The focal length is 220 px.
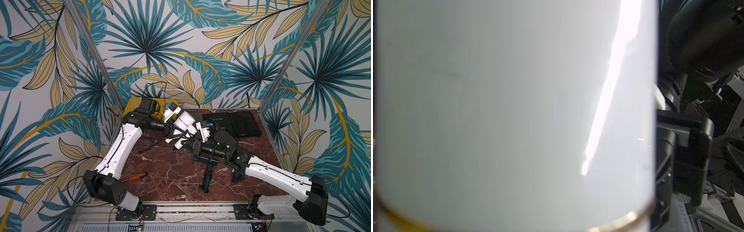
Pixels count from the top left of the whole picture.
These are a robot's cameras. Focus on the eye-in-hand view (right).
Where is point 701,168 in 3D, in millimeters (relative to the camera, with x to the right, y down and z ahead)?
(82, 28, 157)

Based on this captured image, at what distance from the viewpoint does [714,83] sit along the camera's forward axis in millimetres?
214

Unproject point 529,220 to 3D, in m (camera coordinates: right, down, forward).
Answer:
(-0.008, 0.024, 0.057)

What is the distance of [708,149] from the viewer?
148 mm

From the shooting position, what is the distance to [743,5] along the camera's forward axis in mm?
160

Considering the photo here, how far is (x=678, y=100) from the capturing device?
0.212 m

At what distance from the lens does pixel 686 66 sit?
19.5 cm

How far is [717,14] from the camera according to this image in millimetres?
170

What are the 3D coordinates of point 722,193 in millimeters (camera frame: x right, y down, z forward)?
(590, 259, 1022)

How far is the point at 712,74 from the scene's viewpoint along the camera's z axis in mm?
192

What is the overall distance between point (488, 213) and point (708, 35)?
187 mm

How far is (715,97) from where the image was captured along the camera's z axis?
0.246 meters

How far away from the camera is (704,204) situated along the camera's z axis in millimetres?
910
